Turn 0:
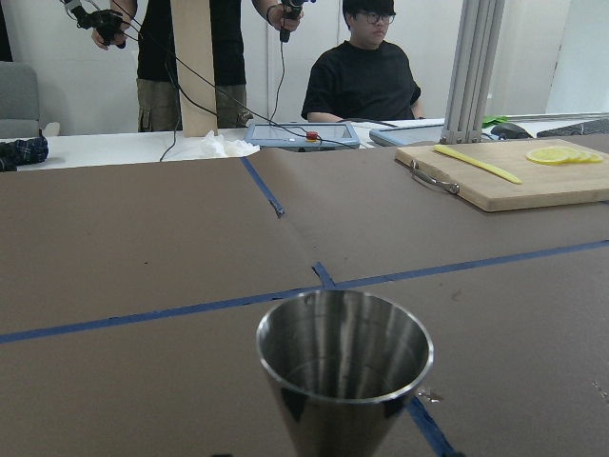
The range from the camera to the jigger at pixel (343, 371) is 14.9 cm.
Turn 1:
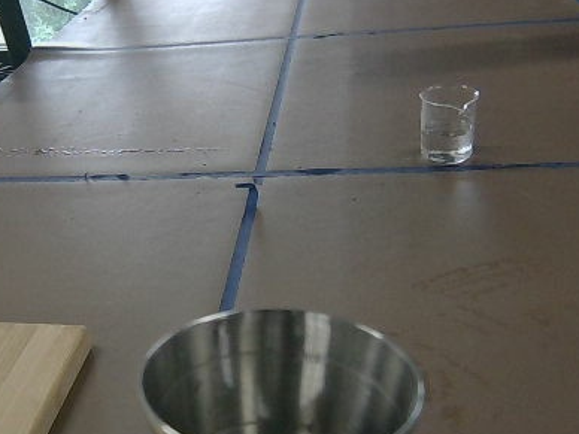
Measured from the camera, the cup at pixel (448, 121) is 63.3 cm away.
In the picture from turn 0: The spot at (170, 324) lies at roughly 31.5 cm from the camera.
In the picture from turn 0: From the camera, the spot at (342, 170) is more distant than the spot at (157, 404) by 40.5 cm.
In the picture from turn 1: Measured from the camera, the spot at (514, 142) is 67.4 cm away.
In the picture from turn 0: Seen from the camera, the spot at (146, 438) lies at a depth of 22.8 cm.
